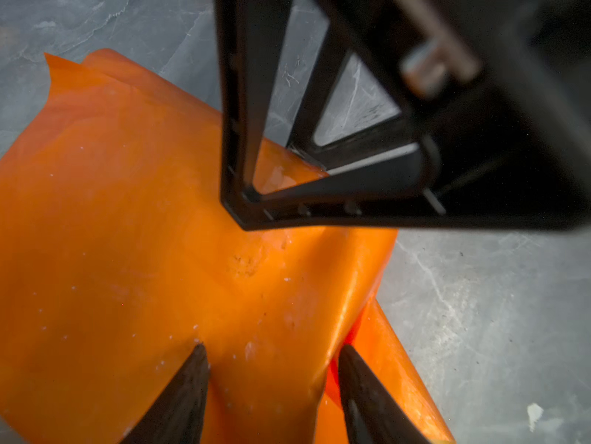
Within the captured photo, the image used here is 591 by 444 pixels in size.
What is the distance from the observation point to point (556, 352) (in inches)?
6.27

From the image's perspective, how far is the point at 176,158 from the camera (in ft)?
0.356

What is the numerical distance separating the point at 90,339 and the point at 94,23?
286 mm

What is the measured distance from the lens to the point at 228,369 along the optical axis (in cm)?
8.9

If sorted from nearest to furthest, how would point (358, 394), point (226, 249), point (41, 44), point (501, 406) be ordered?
point (358, 394) < point (226, 249) < point (501, 406) < point (41, 44)

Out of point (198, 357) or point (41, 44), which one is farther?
point (41, 44)

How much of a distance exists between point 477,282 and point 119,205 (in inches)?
8.16

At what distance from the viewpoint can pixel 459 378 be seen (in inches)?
6.21

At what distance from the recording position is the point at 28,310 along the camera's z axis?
0.317ft

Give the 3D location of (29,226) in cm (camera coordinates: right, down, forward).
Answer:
(-12.2, 0.2, 10.4)

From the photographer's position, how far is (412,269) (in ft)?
0.559

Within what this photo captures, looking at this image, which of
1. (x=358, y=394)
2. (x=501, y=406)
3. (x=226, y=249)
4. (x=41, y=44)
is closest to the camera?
(x=358, y=394)

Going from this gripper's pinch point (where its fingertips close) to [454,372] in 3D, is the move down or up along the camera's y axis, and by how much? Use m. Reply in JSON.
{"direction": "down", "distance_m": 0.035}

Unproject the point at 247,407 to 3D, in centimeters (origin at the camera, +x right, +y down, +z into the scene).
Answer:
(-1.7, 5.9, 8.5)

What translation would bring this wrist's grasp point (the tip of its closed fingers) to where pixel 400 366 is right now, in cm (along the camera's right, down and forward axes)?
(6.6, 2.7, 5.0)

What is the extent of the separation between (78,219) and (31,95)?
21.4 centimetres

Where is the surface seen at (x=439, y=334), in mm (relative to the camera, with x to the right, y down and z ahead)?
(88, 65, 162)

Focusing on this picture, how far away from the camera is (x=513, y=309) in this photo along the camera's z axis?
0.164m

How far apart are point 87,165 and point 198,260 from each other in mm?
71

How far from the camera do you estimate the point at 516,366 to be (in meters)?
0.158

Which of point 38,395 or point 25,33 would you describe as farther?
point 25,33

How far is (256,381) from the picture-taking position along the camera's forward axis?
0.086 meters

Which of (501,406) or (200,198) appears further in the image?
(501,406)

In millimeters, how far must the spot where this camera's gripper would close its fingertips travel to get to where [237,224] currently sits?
51

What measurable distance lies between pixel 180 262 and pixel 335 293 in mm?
63

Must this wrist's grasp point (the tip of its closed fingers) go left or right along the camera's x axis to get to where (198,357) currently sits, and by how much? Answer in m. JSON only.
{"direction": "left", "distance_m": 0.025}

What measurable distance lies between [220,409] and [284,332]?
0.110 ft
